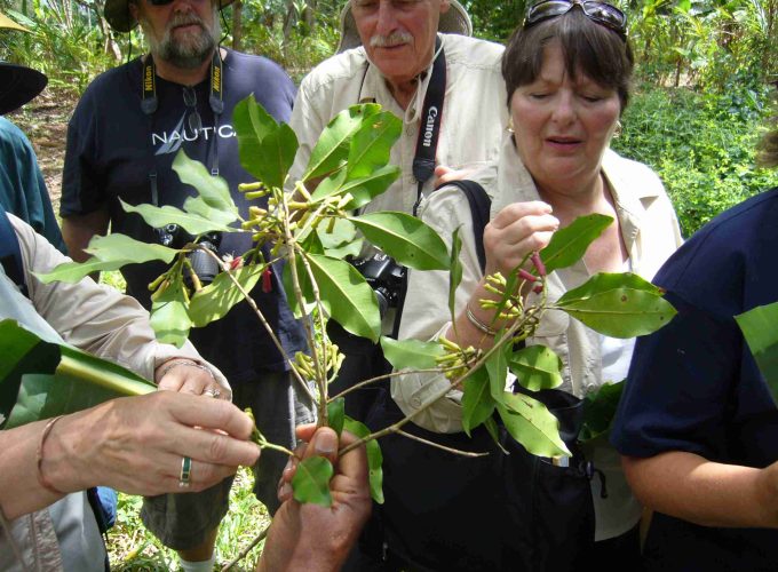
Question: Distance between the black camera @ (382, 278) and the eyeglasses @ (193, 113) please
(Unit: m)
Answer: 0.53

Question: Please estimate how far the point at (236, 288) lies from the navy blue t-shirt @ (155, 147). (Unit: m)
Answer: 0.83

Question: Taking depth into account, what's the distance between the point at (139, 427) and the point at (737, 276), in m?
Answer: 0.61

